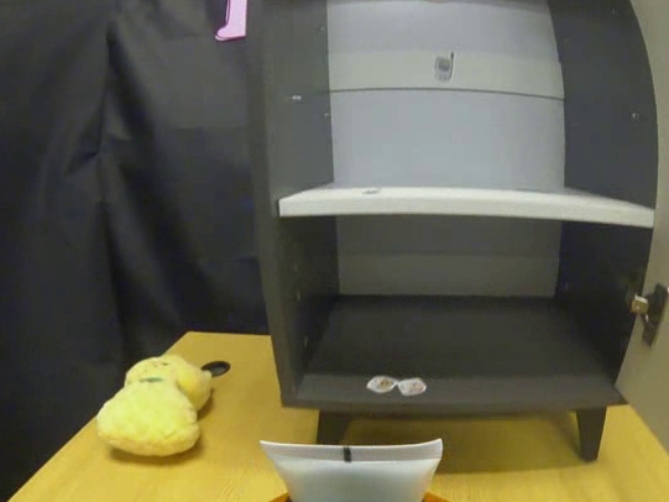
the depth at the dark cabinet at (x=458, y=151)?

The depth is 556 mm.

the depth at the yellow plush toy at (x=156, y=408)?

The depth is 414 mm.

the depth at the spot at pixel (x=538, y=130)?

The depth is 525 mm.

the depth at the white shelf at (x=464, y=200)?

The depth is 321 mm.

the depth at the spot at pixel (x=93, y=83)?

The depth is 828 mm.

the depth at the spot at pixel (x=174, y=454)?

The depth is 418 mm.

